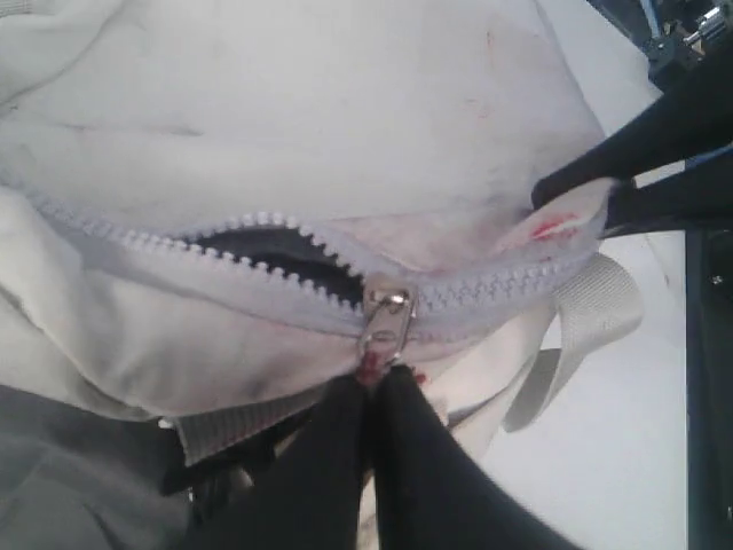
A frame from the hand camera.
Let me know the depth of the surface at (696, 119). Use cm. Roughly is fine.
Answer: 16 centimeters
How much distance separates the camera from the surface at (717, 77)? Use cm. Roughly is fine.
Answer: 15 centimeters
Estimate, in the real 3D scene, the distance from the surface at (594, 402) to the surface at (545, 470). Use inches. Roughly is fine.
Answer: 3 inches
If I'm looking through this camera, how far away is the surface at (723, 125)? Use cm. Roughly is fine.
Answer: 15 centimeters
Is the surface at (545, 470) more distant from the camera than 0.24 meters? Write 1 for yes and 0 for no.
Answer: 1
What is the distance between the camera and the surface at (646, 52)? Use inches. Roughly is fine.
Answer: 25 inches
